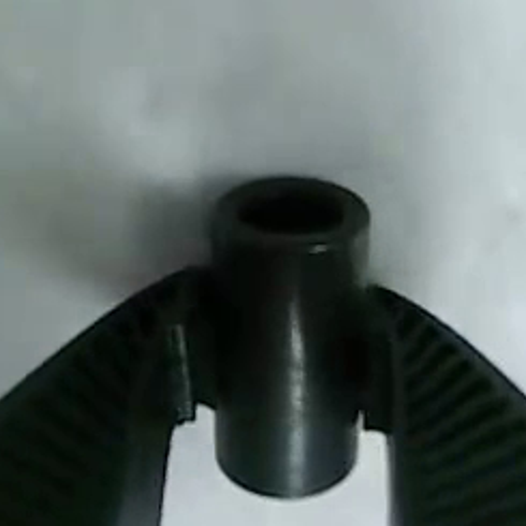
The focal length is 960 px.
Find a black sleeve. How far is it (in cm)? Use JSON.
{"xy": [290, 342], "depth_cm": 12.5}
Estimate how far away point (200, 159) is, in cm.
15.0
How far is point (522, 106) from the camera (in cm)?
14.5
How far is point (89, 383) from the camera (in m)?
0.110
